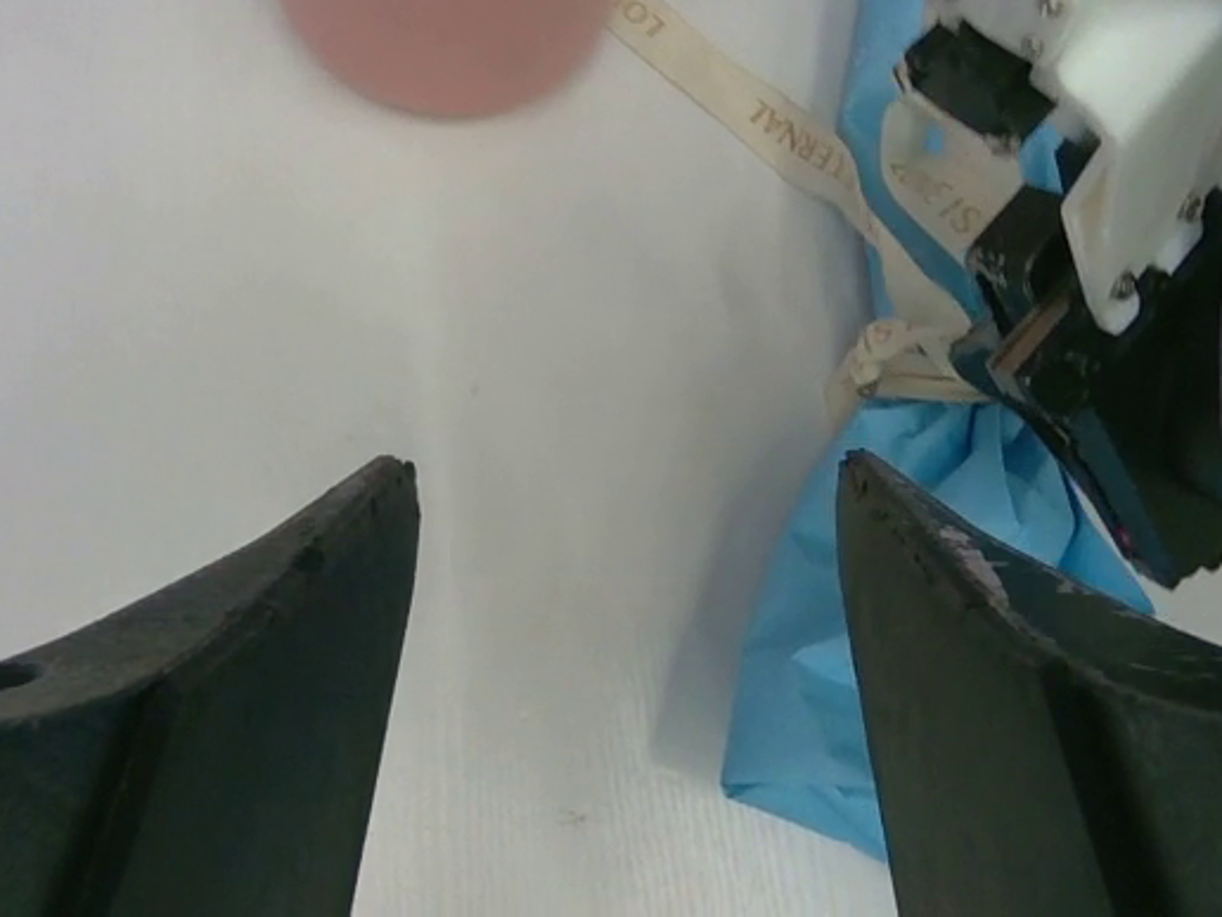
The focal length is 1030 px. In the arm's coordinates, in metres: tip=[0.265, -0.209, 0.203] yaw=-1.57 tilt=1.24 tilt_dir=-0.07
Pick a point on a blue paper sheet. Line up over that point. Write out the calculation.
Blue paper sheet: pixel (965, 453)
Going straight down, the gripper lands at: (503, 611)
Gap right in the image ≈ 0.142 m
Gap up in the image ≈ 0.048 m
Image right, in the arm's axes = (cos(yaw), sin(yaw)) = (cos(-1.57), sin(-1.57)) = (0.001, -1.000)
Image up, in the arm's axes = (-sin(yaw), cos(yaw)) = (1.000, 0.001)
Move = gap right · image right + gap up · image up = 0.142 · (0.001, -1.000) + 0.048 · (1.000, 0.001) = (0.048, -0.142) m
Goal = tip + move = (0.265, -0.209) + (0.048, -0.142) = (0.313, -0.351) m
Length of the move = √(0.048² + (-0.142)²) = 0.150 m
Lined up already (within 0.02 m)? 0.150 ≥ 0.02, so no
